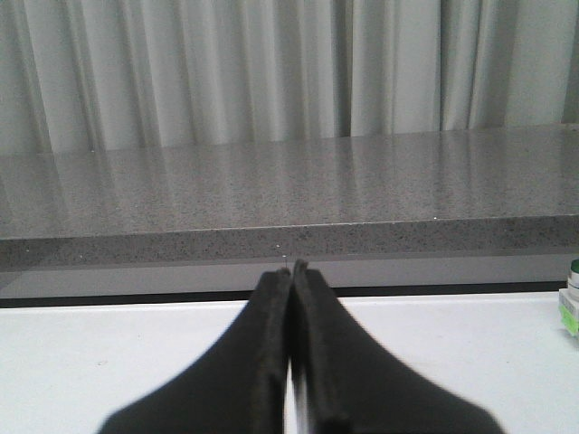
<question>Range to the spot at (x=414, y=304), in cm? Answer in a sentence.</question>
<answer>Measured from the camera, the spot at (x=414, y=304) is 50.7cm away.</answer>
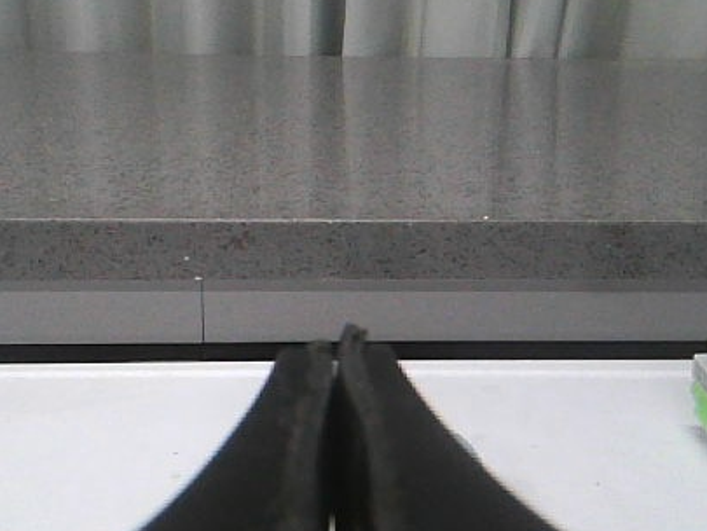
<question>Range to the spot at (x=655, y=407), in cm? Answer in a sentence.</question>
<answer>Measured from the camera, the spot at (x=655, y=407) is 50.3cm away.</answer>
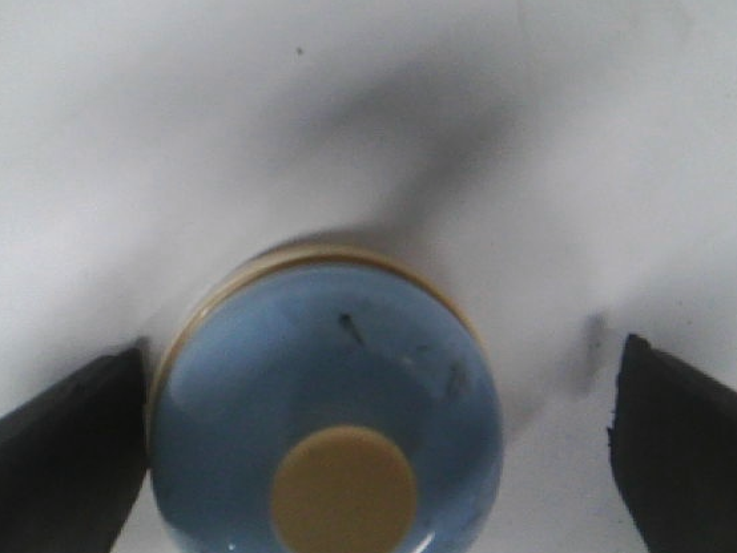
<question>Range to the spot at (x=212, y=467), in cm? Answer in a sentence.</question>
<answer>Measured from the camera, the spot at (x=212, y=467) is 8.9cm away.</answer>
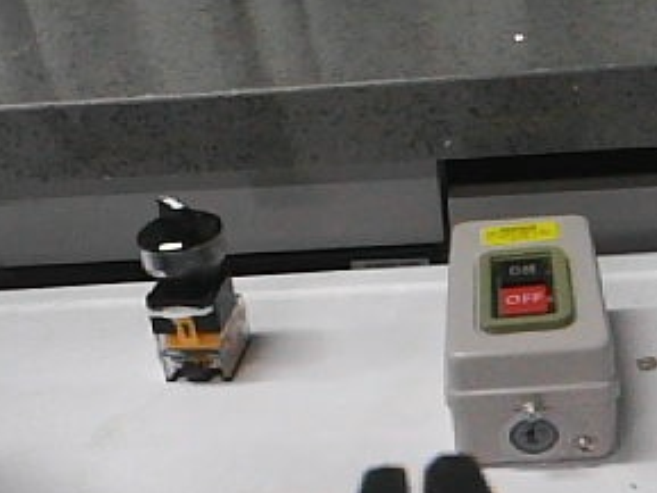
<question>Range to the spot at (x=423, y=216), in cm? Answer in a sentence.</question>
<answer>Measured from the camera, the spot at (x=423, y=216) is 52.7cm away.</answer>
